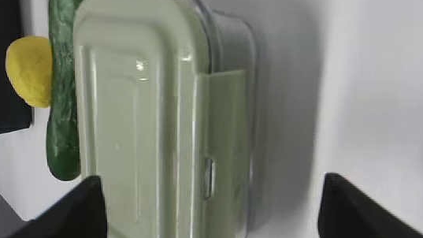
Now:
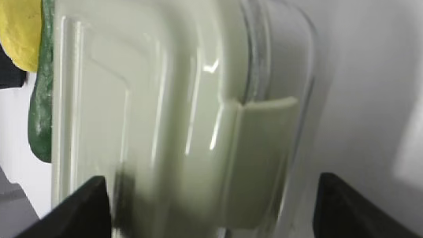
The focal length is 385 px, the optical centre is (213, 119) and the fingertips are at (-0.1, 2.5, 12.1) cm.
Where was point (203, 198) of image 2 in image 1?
[191, 143]
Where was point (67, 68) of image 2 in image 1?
[87, 81]
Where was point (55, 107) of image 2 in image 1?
[80, 114]
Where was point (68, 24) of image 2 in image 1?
[85, 51]
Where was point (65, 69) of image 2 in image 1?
[86, 82]
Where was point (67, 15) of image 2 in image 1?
[83, 44]
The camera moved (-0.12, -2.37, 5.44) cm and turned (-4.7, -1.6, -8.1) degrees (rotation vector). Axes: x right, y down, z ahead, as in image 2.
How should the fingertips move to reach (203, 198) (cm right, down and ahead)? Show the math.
Match in image 1: (191, 143)
Lens distortion: small
Without the rotation = (191, 143) rotated by (4.7, 1.6, 8.1) degrees = (201, 109)
Disparity in y = 109 − 198 = -89 px
Pixels from centre = 109 − 119 = -10 px
Depth = (focal length × move down − pixels from centre × move ahead) / disparity = (385 × (-2.37) − (-10) × 5.44) / (-89) = (-912.45 − (-54.4)) / (-89) = -858.05 / (-89) = 9.6 cm
Right of the camera = (x − centre x) × depth / focal length = (203 − 213) × 9.6 / 385 = -0.2 cm
Down from the camera = (y − centre y) × depth / focal length = (198 − 119) × 9.6 / 385 = 2.0 cm
Offset = (right, down, depth) − fingertips = (-0.2, 2.0, 9.6) − (-0.1, 2.5, 12.1) = (-0.1, -0.5, -2.5) cm
Is that point where the fingertips would close? maybe
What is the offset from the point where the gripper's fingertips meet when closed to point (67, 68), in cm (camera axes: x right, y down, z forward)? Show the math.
Match in image 1: (87, 81)
Lens distortion: small
Without the rotation = (87, 81) rotated by (4.7, 1.6, 8.1) degrees = (106, 33)
Disparity in x = 106 − 67 = 39 px
Pixels from centre = 106 − 213 = -107 px
Depth = (focal length × move right − pixels from centre × move ahead) / disparity = (385 × (-0.12) − (-107) × 5.44) / 39 = (-46.2 − (-582.08)) / 39 = 535.88 / 39 = 13.7 cm
Right of the camera = (x − centre x) × depth / focal length = (67 − 213) × 13.7 / 385 = -5.2 cm
Down from the camera = (y − centre y) × depth / focal length = (68 − 119) × 13.7 / 385 = -1.8 cm
Offset = (right, down, depth) − fingertips = (-5.2, -1.8, 13.7) − (-0.1, 2.5, 12.1) = (-5.1, -4.3, 1.6) cm
Is that point where the fingertips would close? no
